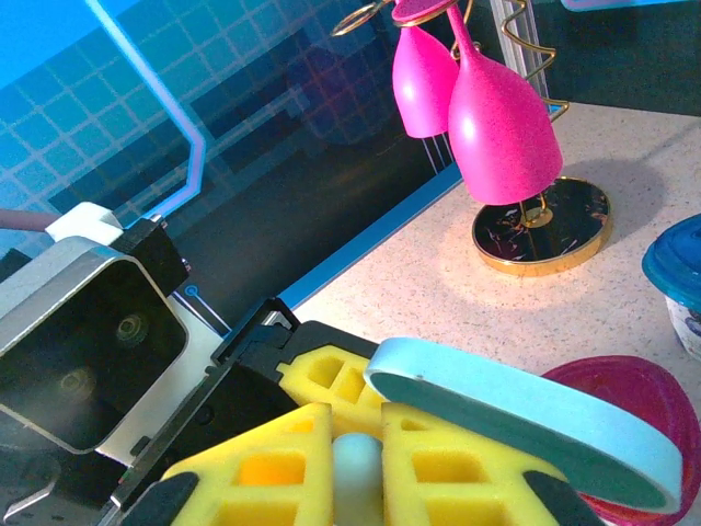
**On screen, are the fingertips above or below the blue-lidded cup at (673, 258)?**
Below

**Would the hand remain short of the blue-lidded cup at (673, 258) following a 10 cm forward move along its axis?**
Yes

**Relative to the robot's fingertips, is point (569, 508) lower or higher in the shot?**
Lower

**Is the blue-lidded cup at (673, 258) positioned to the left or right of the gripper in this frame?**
Right

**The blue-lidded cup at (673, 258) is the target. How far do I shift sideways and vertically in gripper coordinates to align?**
Right 22.2 cm and down 5.3 cm

